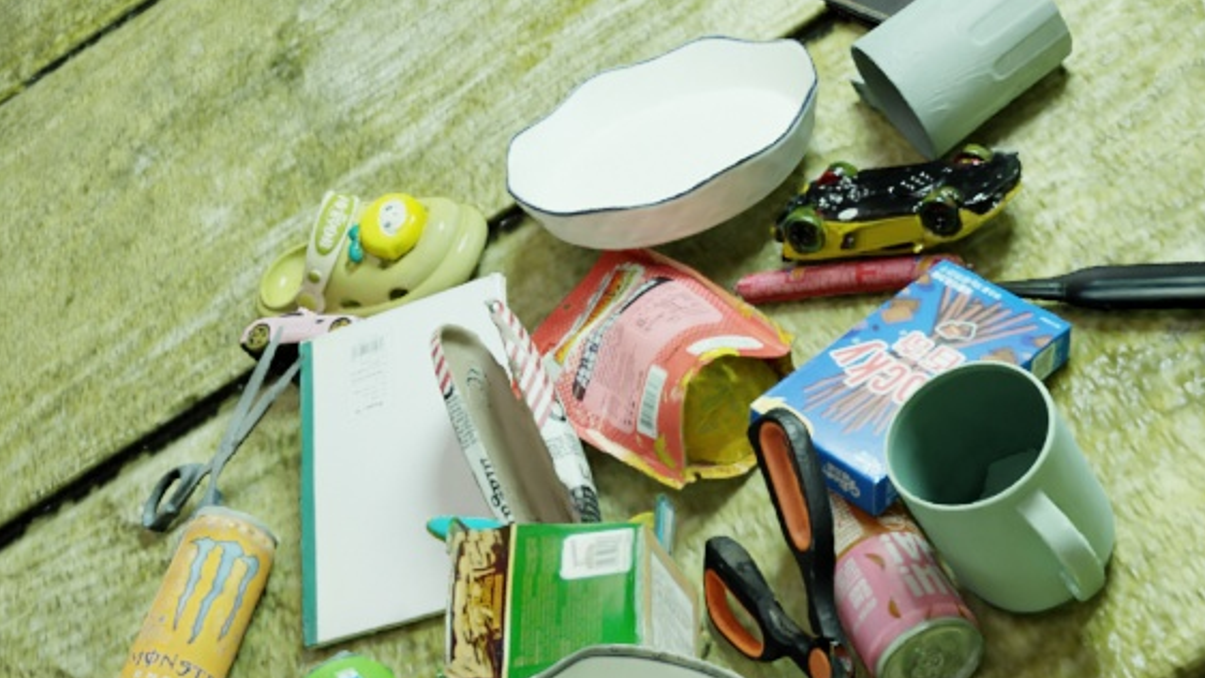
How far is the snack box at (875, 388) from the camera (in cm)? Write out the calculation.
Edge pixels: (830, 486), (1049, 309)
True size across the view ≈ 14.4 cm
Size in the image = √((1049 − 830)² + (486 − 309)²) = 282 px
Focal length ≈ 1970 px
Depth = focal length × true size ÷ size in the image = 1970 × 14.4 ÷ 282 = 100.6 cm
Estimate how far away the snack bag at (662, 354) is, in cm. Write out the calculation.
Edge pixels: (533, 332), (754, 457)
True size across the view ≈ 14.8 cm
Size in the image = √((754 − 533)² + (457 − 332)²) = 254 px
Depth = focal length × true size ÷ size in the image = 1970 × 14.8 ÷ 254 = 114.8 cm
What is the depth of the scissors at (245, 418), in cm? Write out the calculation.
Edge pixels: (295, 341), (159, 532)
True size across the view ≈ 15.2 cm
Size in the image = √((295 − 159)² + (532 − 341)²) = 234 px
Depth = focal length × true size ÷ size in the image = 1970 × 15.2 ÷ 234 = 128.0 cm
